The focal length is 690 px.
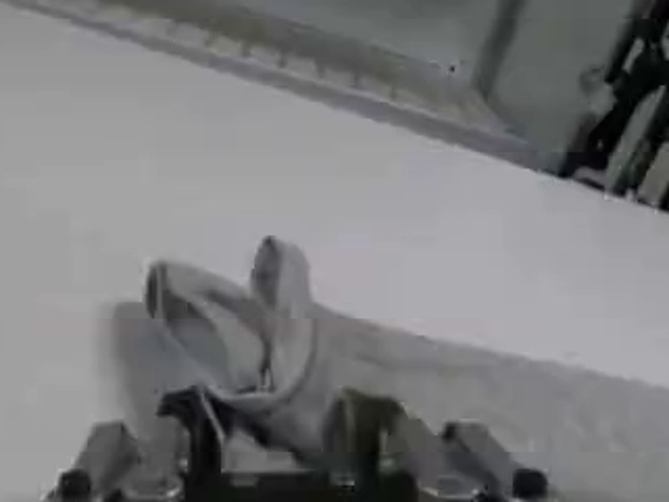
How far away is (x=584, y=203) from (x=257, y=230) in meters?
0.350

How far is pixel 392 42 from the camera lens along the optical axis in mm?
1309

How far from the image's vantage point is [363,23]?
4.244ft

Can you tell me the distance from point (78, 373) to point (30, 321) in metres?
0.029

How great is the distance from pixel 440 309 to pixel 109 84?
27.6cm

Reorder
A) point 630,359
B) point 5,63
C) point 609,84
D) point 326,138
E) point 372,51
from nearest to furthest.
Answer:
point 630,359 < point 5,63 < point 326,138 < point 609,84 < point 372,51

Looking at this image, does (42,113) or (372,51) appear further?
(372,51)

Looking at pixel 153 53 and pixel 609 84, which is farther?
pixel 609 84

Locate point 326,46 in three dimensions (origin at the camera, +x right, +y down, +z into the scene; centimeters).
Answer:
(-1.7, -34.3, 115.9)

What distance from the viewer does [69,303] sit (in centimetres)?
24.3

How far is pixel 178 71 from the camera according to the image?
0.540 metres

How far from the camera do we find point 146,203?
0.331 metres

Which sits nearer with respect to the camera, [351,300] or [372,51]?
[351,300]

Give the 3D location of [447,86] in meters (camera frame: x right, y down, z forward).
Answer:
(0.185, -0.279, 1.197)

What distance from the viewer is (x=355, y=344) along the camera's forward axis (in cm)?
26.5

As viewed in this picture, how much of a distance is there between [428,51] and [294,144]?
2.986ft

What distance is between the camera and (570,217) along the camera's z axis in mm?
550

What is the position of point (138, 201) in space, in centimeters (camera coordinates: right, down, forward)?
(-9.7, -2.5, 33.0)

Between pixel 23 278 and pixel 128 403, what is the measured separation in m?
0.071

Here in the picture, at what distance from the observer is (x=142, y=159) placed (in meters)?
0.373

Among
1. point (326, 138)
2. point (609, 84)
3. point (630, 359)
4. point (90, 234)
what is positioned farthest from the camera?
point (609, 84)

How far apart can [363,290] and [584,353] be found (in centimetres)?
11.5

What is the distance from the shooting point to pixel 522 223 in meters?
0.498
